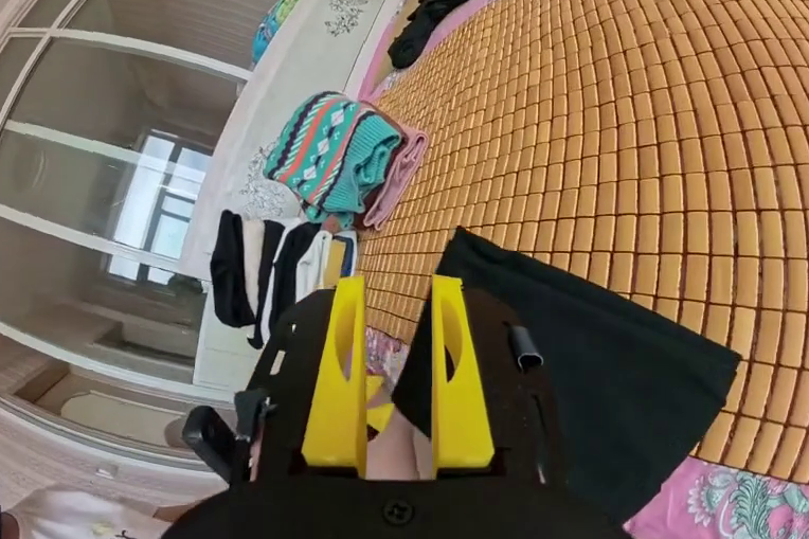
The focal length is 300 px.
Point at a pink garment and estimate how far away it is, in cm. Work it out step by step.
Pixel: (403, 167)
Endpoints: (377, 229), (415, 130)
Size in pixels = sqrt((415 - 377)**2 + (229 - 130)**2) = 106 px
Physical size ~ 26.5 cm
Depth = focal length * physical size / size in pixels = 300 * 26.5 / 106 = 75.0 cm
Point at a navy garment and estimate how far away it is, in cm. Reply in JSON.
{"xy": [636, 390], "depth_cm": 20.8}
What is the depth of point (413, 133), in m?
0.663
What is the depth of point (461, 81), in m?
0.621
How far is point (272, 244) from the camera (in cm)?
76.7
